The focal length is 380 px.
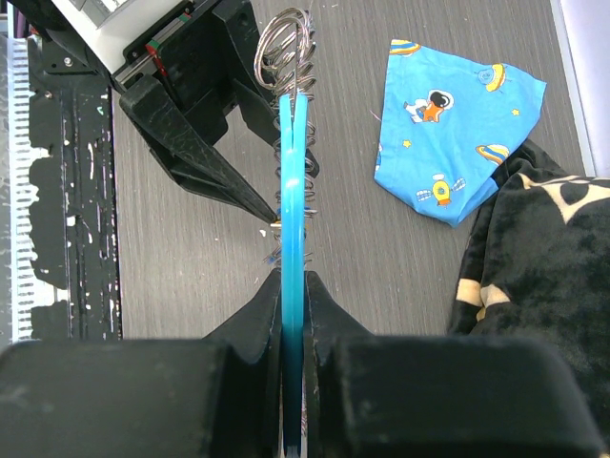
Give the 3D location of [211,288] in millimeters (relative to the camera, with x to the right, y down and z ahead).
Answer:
(-118, 73, 497)

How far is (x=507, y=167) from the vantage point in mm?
543

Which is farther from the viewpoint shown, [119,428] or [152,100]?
[152,100]

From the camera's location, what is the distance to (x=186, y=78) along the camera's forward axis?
0.733 ft

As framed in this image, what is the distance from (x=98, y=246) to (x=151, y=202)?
8.8 cm

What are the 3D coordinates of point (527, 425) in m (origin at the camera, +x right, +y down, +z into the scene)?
(0.018, 0.016, 0.030)

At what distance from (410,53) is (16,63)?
0.56m

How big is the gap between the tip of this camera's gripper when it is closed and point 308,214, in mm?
346

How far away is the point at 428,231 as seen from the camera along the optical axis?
54.1 centimetres

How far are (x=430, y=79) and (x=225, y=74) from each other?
0.42 m

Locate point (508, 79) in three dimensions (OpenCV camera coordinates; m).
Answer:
(0.320, -0.235, 0.569)

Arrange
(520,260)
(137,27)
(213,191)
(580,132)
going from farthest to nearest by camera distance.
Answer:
(580,132), (520,260), (213,191), (137,27)

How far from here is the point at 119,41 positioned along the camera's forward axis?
7.52 inches

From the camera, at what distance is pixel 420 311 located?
20.65 inches

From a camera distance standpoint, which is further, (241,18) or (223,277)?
(223,277)

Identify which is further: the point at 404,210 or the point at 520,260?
the point at 404,210

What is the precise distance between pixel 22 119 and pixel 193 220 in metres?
0.27

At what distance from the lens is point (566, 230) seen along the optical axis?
419 mm

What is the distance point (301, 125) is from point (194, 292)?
0.44 metres

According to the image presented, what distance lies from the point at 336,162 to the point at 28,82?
43.7 centimetres

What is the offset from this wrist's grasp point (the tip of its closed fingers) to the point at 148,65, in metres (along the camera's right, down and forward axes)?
(-0.081, -0.110, 0.054)

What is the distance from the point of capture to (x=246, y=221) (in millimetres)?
514

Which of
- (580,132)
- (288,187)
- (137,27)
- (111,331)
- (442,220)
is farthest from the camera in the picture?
(580,132)

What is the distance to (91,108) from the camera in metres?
0.51

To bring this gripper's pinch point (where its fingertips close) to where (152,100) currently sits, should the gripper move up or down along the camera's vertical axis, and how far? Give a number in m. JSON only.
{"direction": "up", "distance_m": 0.088}

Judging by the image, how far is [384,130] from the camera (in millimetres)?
545

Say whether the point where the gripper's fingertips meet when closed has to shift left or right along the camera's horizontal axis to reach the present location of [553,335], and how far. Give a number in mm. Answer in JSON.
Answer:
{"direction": "right", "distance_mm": 257}
